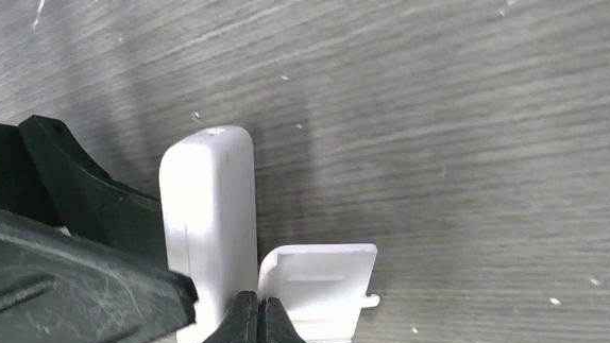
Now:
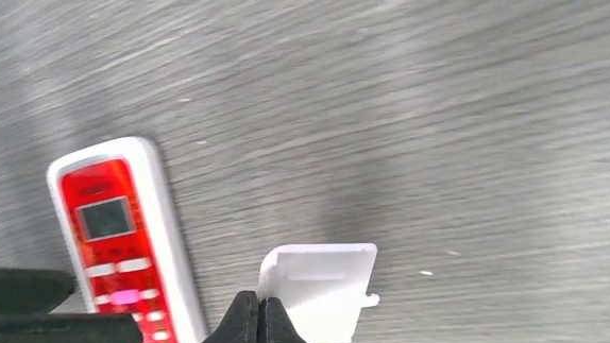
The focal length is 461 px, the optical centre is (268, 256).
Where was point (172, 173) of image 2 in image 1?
[263, 158]
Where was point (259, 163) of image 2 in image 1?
[363, 153]
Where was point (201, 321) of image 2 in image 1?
hidden
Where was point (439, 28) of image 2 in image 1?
out of view
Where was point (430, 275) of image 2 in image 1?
[559, 304]
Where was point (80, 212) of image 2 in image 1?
hidden
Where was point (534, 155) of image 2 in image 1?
out of view
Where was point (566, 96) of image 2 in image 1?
out of view
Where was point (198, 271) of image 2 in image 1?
hidden
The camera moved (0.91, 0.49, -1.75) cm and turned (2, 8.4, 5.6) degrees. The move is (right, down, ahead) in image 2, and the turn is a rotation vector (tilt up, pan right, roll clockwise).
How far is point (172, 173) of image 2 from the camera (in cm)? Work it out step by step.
In image 1: (263, 158)
Lens distortion: small
Corrected for the turn = (263, 158) rotated by (-2, -8.4, -5.6) degrees = (186, 178)
Disparity in x = 186 - 172 = 14 px
Pixels from centre = 186 - 268 = -82 px
Depth = (focal length × move right - pixels from centre × move ahead) / disparity = (461 × 0.91 - (-82) × (-1.75)) / 14 = (419.51 - 143.5) / 14 = 276.01 / 14 = 19.7 cm
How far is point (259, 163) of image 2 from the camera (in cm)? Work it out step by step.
In image 1: (363, 153)
Lens distortion: small
Corrected for the turn = (363, 153) rotated by (-2, -8.4, -5.6) degrees = (284, 166)
Disparity in x = 284 - 259 = 25 px
Pixels from centre = 284 - 268 = 16 px
Depth = (focal length × move right - pixels from centre × move ahead) / disparity = (461 × 0.91 - 16 × (-1.75)) / 25 = (419.51 - (-28)) / 25 = 447.51 / 25 = 17.9 cm
